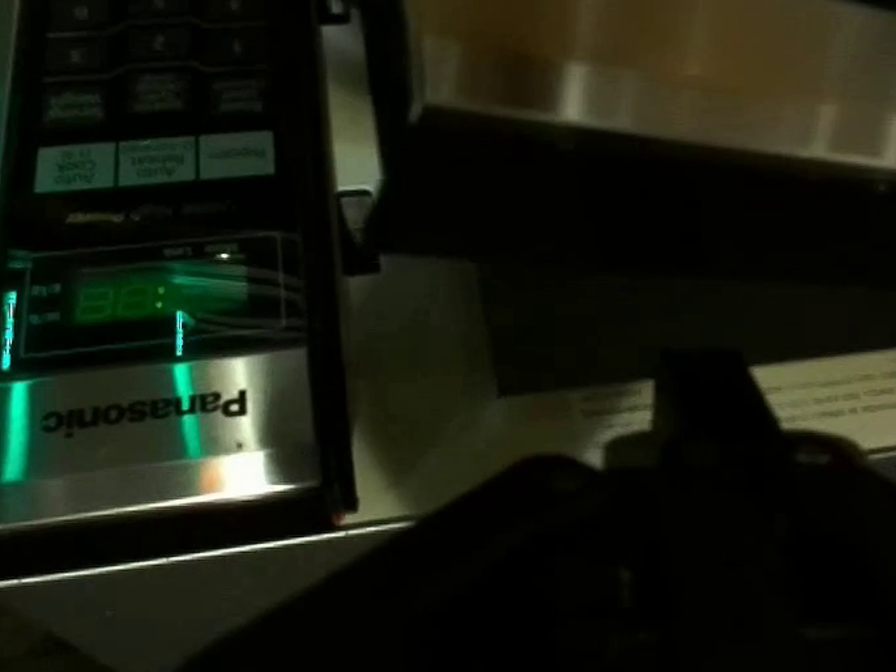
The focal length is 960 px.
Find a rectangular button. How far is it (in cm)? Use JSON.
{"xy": [75, 166], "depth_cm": 25.6}
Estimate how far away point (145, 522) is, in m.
0.217
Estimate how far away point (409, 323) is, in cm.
24.3
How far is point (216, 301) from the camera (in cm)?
23.9
